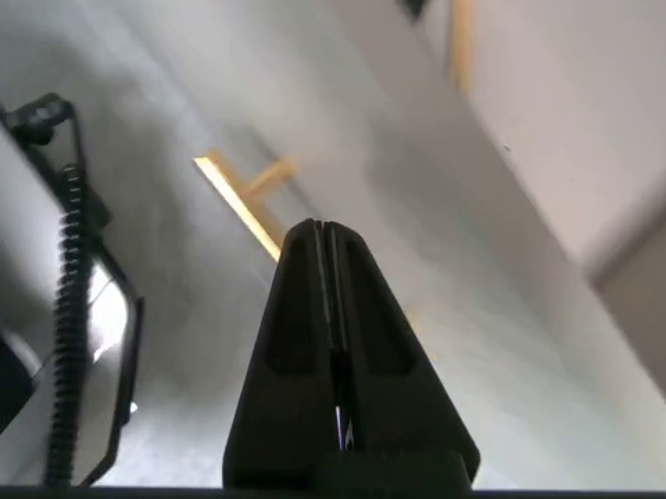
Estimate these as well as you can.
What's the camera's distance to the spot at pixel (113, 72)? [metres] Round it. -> 0.62 m
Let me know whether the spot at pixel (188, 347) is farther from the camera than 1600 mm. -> Nope
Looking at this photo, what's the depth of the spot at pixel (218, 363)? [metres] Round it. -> 0.68 m
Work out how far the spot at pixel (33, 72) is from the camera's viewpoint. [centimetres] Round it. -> 59 cm
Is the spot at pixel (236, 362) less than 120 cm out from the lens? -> Yep
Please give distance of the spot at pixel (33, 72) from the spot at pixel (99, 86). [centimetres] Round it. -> 9 cm
